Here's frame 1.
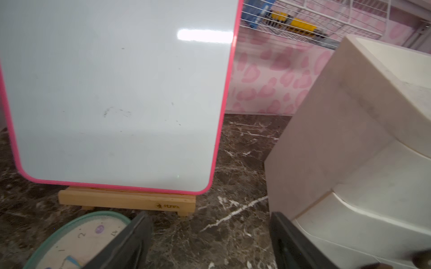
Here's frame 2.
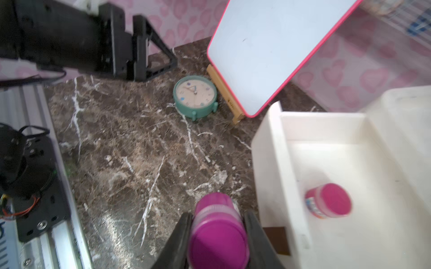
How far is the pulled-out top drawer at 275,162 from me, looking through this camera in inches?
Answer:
The camera is 6.0 inches from the pulled-out top drawer at 275,162.
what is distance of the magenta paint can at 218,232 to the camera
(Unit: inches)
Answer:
I'd say 2.8 inches.
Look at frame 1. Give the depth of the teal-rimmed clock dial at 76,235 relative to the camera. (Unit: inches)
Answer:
Depth: 7.9 inches.
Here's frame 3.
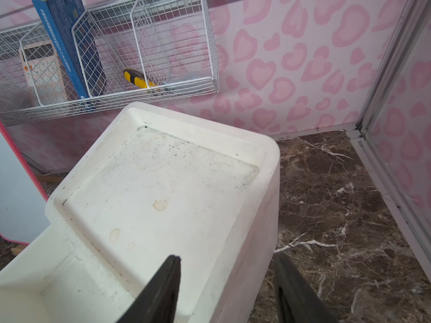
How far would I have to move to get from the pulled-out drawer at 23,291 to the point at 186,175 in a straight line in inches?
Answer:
It comes to 11.4 inches.
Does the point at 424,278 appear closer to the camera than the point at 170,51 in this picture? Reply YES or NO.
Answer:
YES
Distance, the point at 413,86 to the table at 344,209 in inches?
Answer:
11.6 inches
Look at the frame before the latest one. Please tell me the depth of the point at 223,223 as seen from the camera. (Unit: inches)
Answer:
Roughly 2.8 inches from the viewpoint.
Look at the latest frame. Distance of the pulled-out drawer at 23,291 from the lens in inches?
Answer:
10.7 inches or so.
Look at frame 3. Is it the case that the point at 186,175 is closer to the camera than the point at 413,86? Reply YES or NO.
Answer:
YES
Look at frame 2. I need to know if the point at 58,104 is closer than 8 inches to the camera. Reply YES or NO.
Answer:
NO
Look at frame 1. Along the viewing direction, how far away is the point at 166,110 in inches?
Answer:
Roughly 7.7 inches.
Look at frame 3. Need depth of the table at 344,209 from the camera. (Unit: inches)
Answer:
Approximately 15.4 inches.
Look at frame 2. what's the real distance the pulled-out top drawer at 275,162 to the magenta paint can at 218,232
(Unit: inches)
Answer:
I'd say 4.1 inches.
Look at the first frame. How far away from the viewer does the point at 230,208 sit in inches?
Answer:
The camera is 11.5 inches from the point at 230,208.
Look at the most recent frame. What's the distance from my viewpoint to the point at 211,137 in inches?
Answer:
Estimated at 9.3 inches.
